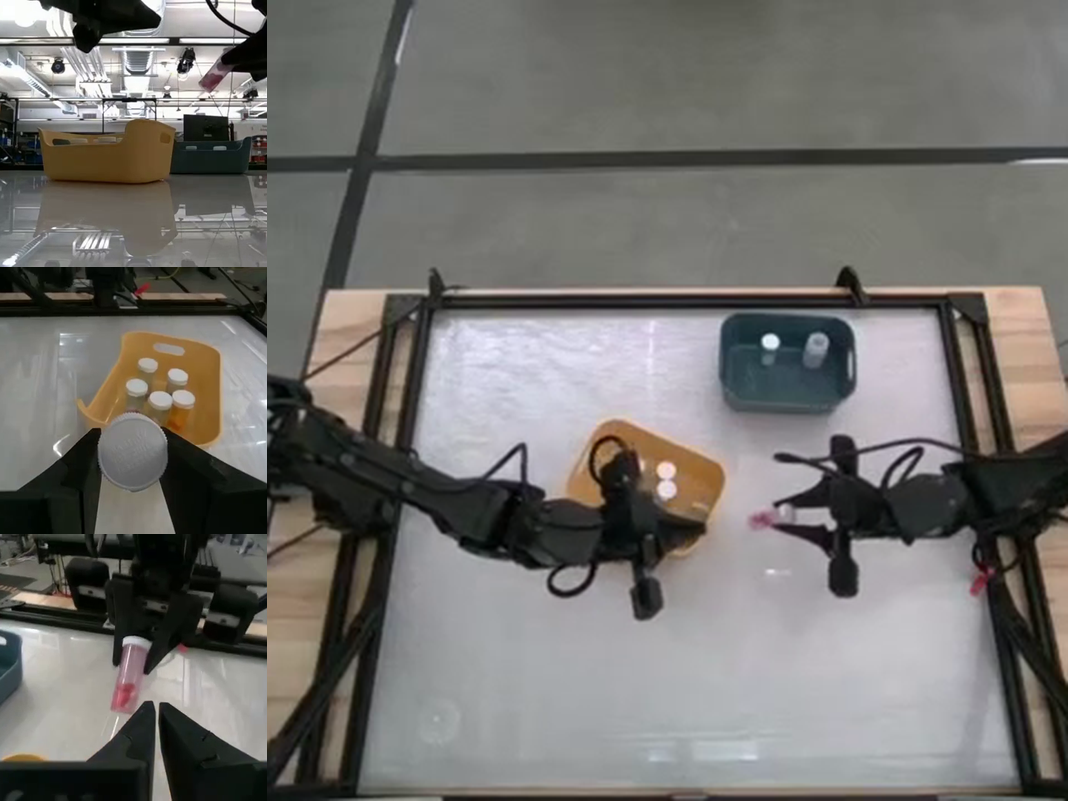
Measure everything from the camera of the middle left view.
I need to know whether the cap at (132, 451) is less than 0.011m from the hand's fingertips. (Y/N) N
